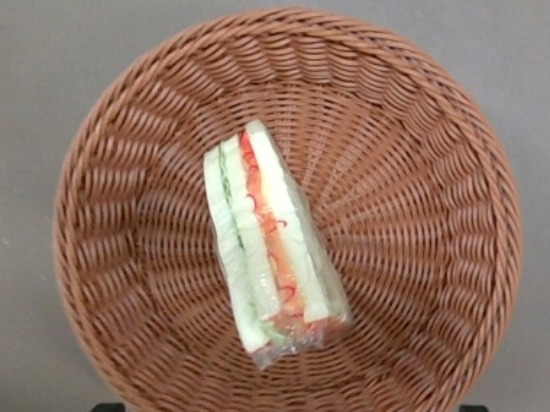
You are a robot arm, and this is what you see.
distance camera the sandwich seen at (x=269, y=245)
Measure in centimeters. A rough figure will do. Leave out the unit. -> 30
If you stretched a string from pixel (x=106, y=112) straight to pixel (x=136, y=391), how long would it be? Measure in centimeters. A rough figure will do. Leave out the unit. -> 18
Q: distance between pixel (x=70, y=292) and the round reddish-brown wicker basket seen at (x=420, y=200)? Measure in centimeters. A rough figure will do. Leave out the unit. -> 24
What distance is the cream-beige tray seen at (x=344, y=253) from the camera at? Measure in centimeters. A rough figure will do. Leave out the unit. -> No cream-beige tray in this image.
Could you estimate how far pixel (x=309, y=376) is from the camera? Measure in centimeters. A rough figure will do. Leave out the unit. -> 40
